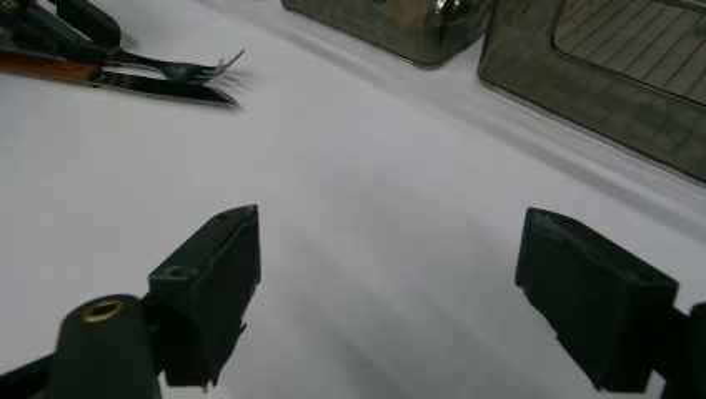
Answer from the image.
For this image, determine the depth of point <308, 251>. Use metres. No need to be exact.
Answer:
0.15
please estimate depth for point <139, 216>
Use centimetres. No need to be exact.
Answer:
16
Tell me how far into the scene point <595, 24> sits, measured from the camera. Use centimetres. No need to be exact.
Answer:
23
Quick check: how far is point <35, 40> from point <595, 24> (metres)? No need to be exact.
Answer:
0.36
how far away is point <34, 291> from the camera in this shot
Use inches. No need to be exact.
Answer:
6
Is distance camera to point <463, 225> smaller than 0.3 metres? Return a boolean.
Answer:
true
